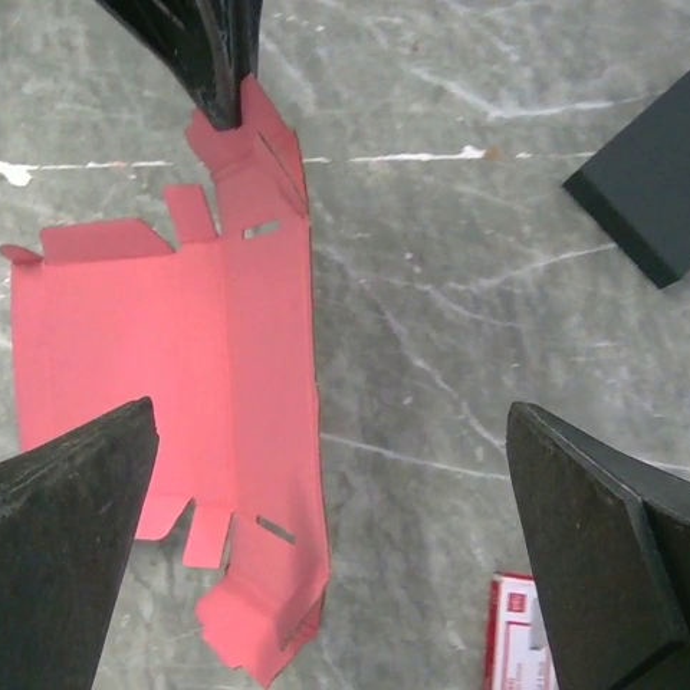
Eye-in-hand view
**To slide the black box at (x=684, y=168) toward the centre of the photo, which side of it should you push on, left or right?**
right

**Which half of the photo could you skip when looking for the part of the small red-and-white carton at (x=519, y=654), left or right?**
left

